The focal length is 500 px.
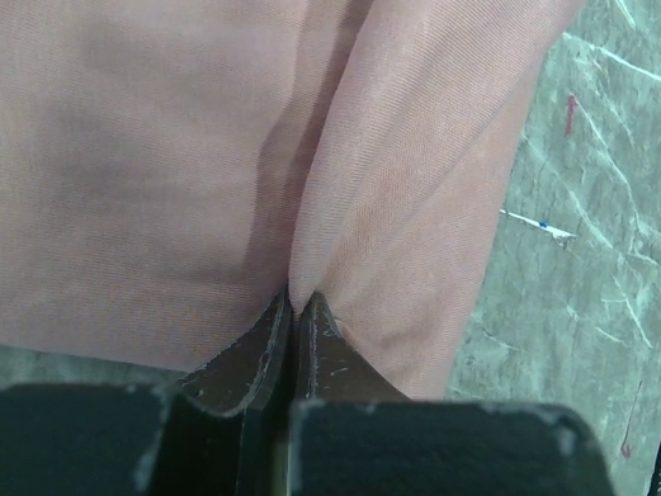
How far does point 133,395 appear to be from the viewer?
0.110ft

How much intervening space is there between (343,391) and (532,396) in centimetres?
16.7

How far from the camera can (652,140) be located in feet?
0.764

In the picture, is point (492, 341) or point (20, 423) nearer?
point (20, 423)

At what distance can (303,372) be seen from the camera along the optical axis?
89mm

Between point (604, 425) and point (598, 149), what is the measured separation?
133mm

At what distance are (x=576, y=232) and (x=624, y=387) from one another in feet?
0.296

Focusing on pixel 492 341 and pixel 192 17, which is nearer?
pixel 192 17

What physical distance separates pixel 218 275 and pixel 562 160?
0.495 ft

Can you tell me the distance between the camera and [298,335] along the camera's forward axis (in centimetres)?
10.9

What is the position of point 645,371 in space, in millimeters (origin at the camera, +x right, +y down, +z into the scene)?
(159, 62, 252)

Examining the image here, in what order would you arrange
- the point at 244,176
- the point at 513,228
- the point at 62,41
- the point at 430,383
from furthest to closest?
the point at 513,228 > the point at 430,383 > the point at 244,176 > the point at 62,41

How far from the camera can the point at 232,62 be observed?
5.11 inches

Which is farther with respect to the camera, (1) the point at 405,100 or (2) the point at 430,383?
(2) the point at 430,383

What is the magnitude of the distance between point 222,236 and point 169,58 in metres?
0.048

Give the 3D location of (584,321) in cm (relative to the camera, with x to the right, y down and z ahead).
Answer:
(11.5, 3.3, 22.5)

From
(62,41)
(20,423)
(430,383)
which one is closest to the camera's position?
(20,423)

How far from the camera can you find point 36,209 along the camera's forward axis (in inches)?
4.63

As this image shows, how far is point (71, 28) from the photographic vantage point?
0.113 m

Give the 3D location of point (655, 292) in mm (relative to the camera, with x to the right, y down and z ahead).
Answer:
(162, 22, 248)

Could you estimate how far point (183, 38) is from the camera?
0.406ft

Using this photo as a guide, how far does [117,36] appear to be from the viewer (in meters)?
0.117

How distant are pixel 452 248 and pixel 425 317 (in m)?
0.025
